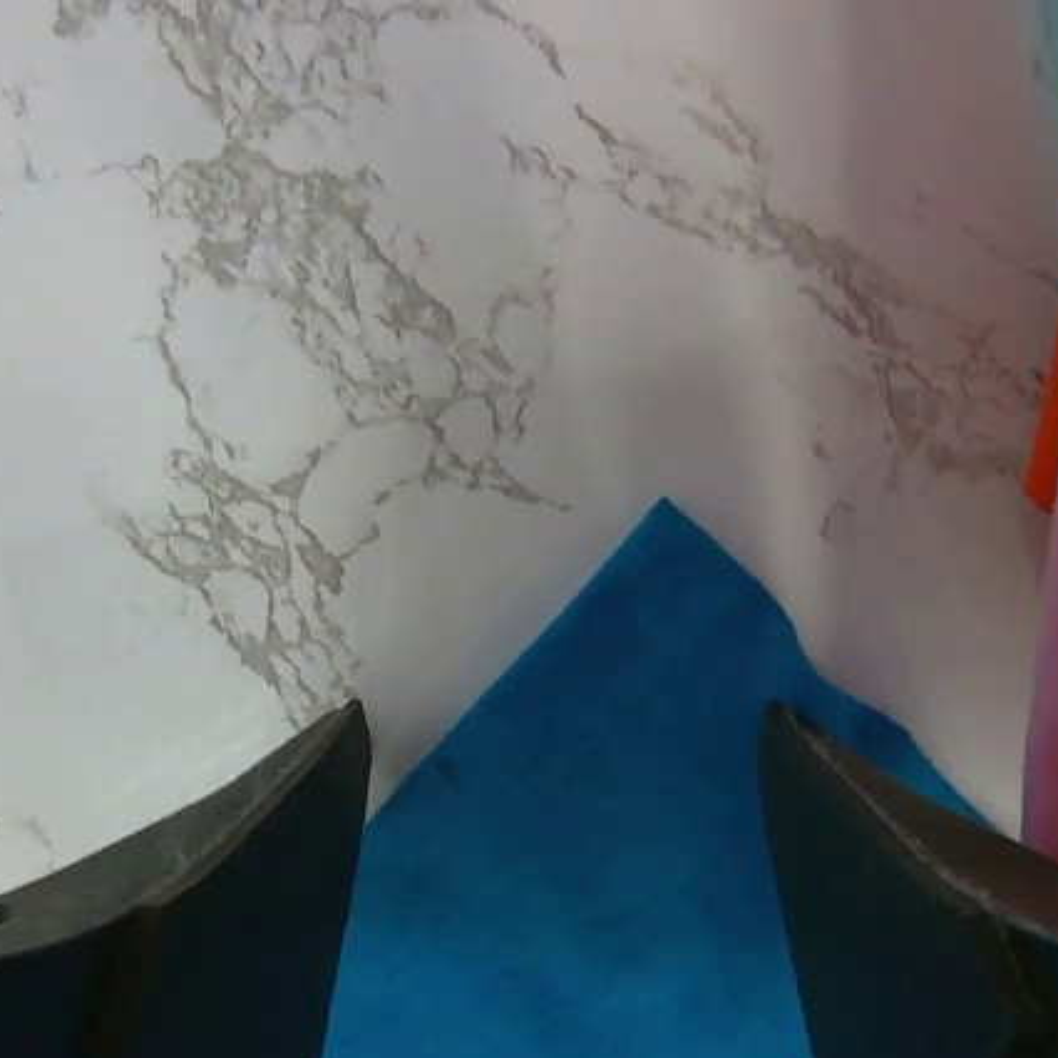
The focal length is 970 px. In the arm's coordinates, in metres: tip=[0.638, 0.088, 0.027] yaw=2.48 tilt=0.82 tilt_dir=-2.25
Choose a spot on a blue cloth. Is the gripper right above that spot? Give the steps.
Blue cloth: at (565, 1012)
Where the gripper would land: (561, 728)
Offset right in the picture ~ -0.001 m
Offset up in the picture ~ -0.046 m
Picture right, in the arm's axes = (cos(yaw), sin(yaw)) = (cos(2.48), sin(2.48)) = (-0.789, 0.614)
Picture up, in the arm's axes = (-sin(yaw), cos(yaw)) = (-0.614, -0.789)
Move = offset right * picture right + offset up * picture up = -0.001 * (-0.789, 0.614) + (-0.046) * (-0.614, -0.789) = (0.029, 0.036) m
Target = tip + move = (0.638, 0.088) + (0.029, 0.036) = (0.667, 0.124) m
Distance to move = sqrt(0.029**2 + 0.036**2) = 0.046 m
Lined up (within 0.02 m)? 0.046 >= 0.02, so no
